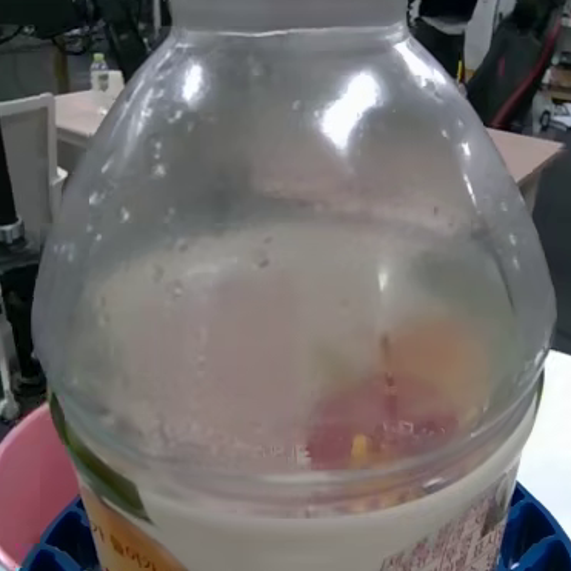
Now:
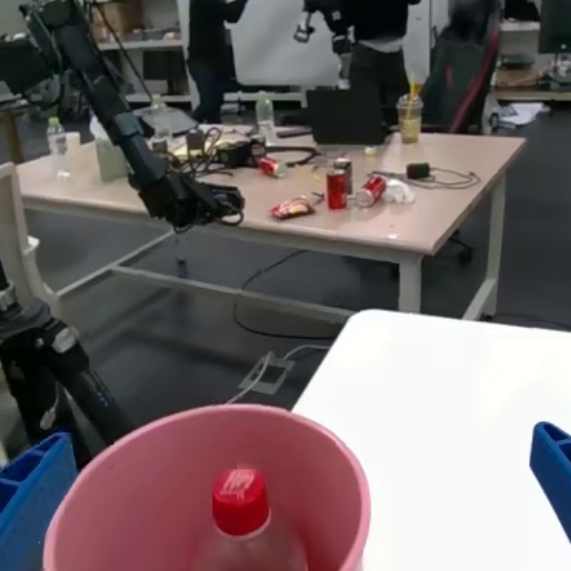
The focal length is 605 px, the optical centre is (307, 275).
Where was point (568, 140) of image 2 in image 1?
out of view
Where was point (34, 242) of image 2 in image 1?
[63, 174]
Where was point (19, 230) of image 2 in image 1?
[49, 160]
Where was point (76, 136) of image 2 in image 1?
[120, 74]
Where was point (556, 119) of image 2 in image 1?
out of view
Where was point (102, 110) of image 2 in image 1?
[125, 66]
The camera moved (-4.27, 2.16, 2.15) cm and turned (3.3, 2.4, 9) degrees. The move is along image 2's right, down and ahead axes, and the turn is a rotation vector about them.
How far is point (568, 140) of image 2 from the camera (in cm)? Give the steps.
Same point in image 1: out of view, so can't triangulate
Depth by eye ≈ 489.7 cm
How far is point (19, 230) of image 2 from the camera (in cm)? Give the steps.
Same point in image 1: (49, 160)
Lens distortion: small
Corrected for the turn = (49, 160) rotated by (-3.3, -2.4, -9) degrees = (8, 238)
Disparity in x = 8 - 19 = -11 px
Pixels from centre = 8 - 307 = -299 px
Depth = (focal length · move right - pixels from centre · move ahead) / disparity = (605 · (-4.27) - (-299) · 2.15) / (-11) = (-2583.35 - (-642.85)) / (-11) = -1940.5 / (-11) = 176.4 cm
